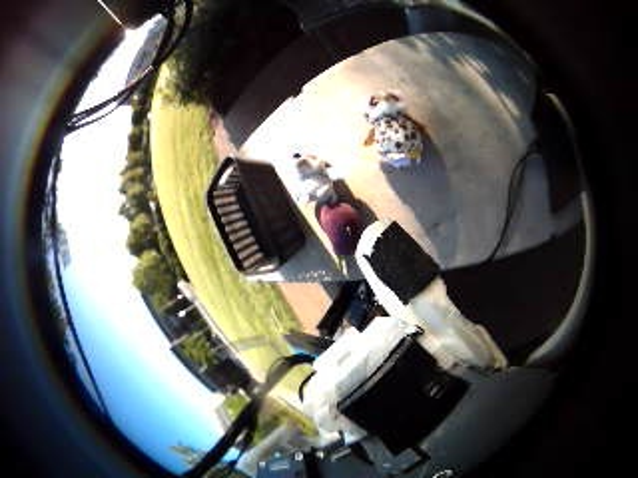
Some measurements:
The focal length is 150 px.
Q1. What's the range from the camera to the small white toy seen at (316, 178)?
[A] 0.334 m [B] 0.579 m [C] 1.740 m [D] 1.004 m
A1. A

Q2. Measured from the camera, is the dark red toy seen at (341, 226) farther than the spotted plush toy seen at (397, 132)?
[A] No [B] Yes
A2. B

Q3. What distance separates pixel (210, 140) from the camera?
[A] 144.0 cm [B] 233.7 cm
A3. A

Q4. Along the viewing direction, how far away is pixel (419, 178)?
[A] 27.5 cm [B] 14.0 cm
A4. A

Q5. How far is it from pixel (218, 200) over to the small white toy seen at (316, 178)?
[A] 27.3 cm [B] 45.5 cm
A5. B

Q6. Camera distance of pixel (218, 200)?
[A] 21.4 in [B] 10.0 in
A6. A

